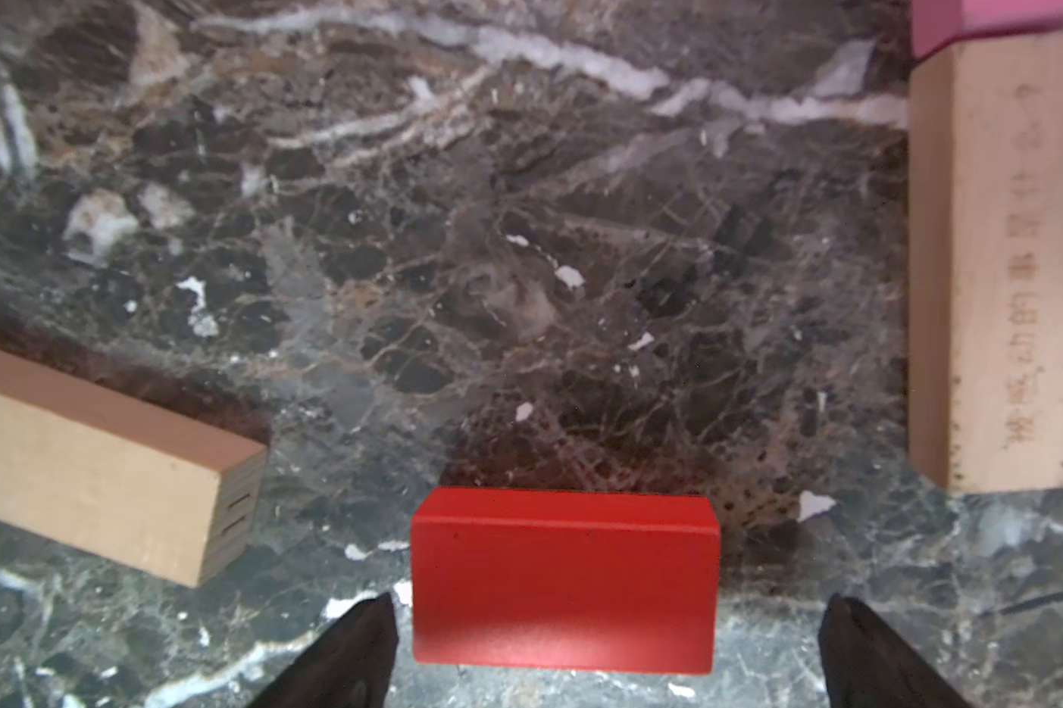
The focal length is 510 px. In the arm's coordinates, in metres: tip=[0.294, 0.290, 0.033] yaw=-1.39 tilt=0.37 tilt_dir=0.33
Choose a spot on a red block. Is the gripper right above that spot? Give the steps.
Red block: pixel (563, 582)
Spot straight below the gripper: (606, 622)
Error right in the picture ≈ -0.008 m
Error up in the picture ≈ 0.008 m
Picture right, in the arm's axes = (cos(yaw), sin(yaw)) = (cos(-1.39), sin(-1.39)) = (0.180, -0.984)
Picture up, in the arm's axes = (-sin(yaw), cos(yaw)) = (0.984, 0.180)
Move = error right × picture right + error up × picture up = -0.008 × (0.180, -0.984) + 0.008 × (0.984, 0.180) = (0.006, 0.009) m
Goal = tip + move = (0.294, 0.290) + (0.006, 0.009) = (0.300, 0.299) m
Length of the move = √(0.006² + 0.009²) = 0.011 m
Lined up (within 0.02 m)? 0.011 < 0.02, so yes
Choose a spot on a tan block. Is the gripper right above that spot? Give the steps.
Tan block: pixel (1002, 260)
Spot straight below the gripper: (606, 622)
Error right in the picture ≈ 0.070 m
Error up in the picture ≈ 0.064 m
Picture right, in the arm's axes = (cos(yaw), sin(yaw)) = (cos(-1.39), sin(-1.39)) = (0.180, -0.984)
Picture up, in the arm's axes = (-sin(yaw), cos(yaw)) = (0.984, 0.180)
Move = error right × picture right + error up × picture up = 0.070 × (0.180, -0.984) + 0.064 × (0.984, 0.180) = (0.076, -0.057) m
Goal = tip + move = (0.294, 0.290) + (0.076, -0.057) = (0.370, 0.233) m
Length of the move = √(0.076² + (-0.057)²) = 0.095 m
Lined up (within 0.02 m)? 0.095 ≥ 0.02, so no
